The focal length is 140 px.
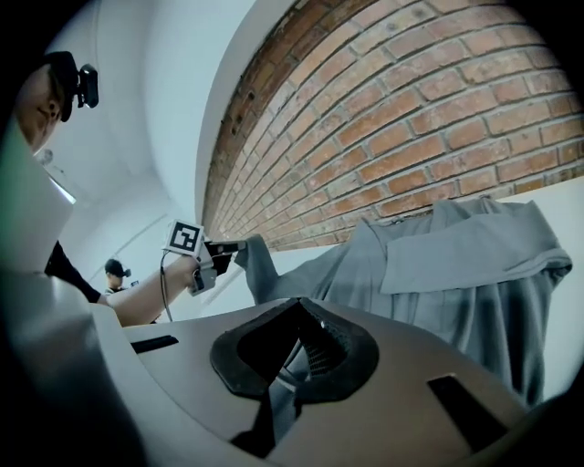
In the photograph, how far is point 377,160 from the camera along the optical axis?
0.312 m

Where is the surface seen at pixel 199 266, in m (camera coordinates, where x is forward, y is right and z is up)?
(0.246, -0.207, -0.070)

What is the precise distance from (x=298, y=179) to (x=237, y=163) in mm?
379

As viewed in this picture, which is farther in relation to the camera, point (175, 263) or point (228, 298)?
point (228, 298)

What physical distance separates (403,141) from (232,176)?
809 mm

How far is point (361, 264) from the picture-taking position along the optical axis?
11.14 inches

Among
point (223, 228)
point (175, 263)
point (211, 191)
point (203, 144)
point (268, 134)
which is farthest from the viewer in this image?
point (223, 228)

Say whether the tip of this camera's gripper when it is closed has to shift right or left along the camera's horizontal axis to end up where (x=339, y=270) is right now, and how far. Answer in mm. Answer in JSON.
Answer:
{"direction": "right", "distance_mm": 102}

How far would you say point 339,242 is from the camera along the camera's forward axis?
1.843 ft

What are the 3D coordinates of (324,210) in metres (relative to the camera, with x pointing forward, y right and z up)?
(0.513, 0.096, 0.088)

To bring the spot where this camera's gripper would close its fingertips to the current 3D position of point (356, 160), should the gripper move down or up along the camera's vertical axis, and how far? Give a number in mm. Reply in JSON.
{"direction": "up", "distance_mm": 256}

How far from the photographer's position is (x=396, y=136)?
24.9 cm

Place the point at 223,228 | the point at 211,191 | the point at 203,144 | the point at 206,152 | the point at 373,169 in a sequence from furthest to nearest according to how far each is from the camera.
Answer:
the point at 223,228
the point at 211,191
the point at 206,152
the point at 203,144
the point at 373,169

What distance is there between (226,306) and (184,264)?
1.539 feet

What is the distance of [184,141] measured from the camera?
1.765ft

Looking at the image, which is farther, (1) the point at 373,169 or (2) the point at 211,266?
(1) the point at 373,169

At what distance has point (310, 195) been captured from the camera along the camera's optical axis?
0.509 meters

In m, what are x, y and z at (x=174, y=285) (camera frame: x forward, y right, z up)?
(0.224, -0.264, -0.110)

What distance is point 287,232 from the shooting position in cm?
73.1

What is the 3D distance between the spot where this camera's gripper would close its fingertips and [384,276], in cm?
19.7

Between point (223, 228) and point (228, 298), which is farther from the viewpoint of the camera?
point (223, 228)

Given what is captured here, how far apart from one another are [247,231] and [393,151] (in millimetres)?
1009

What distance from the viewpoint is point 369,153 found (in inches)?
12.38

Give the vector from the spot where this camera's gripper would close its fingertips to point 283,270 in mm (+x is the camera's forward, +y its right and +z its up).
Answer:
(449, -58, -100)

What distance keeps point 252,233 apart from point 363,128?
937 mm

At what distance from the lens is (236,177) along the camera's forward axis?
2.307 feet

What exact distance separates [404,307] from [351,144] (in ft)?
1.272
